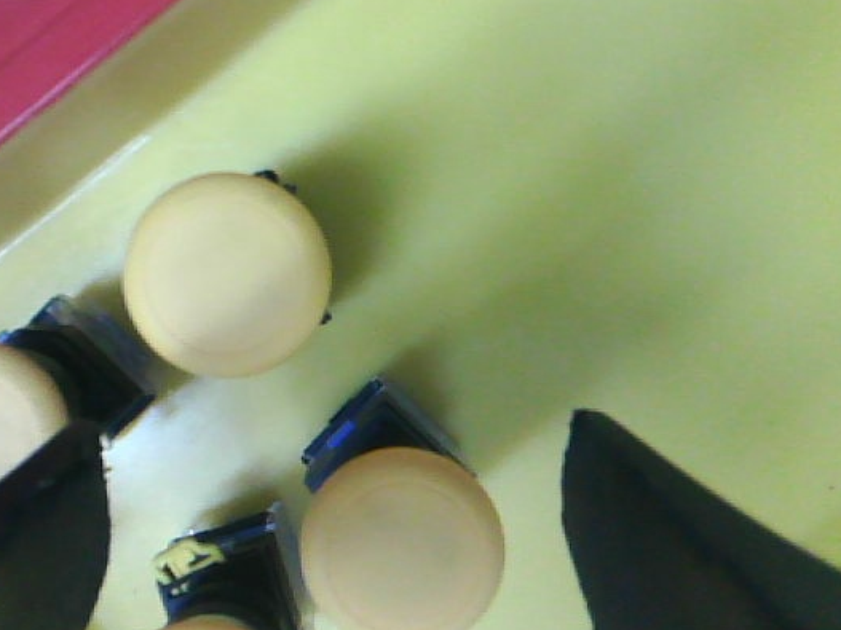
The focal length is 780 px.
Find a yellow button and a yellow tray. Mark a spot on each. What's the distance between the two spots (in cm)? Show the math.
Yellow button: pixel (402, 531), depth: about 14.5 cm
Yellow tray: pixel (554, 120), depth: about 21.5 cm
Offset across the image: about 10.0 cm
Depth offset = 21.5 - 14.5 = 7.0 cm
Total distance = sqrt(offset across the image^2 + depth offset^2) = sqrt(10.0^2 + 7.0^2) = 12.2 cm
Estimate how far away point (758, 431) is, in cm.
21.5
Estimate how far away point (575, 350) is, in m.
0.216
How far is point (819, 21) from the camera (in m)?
0.212
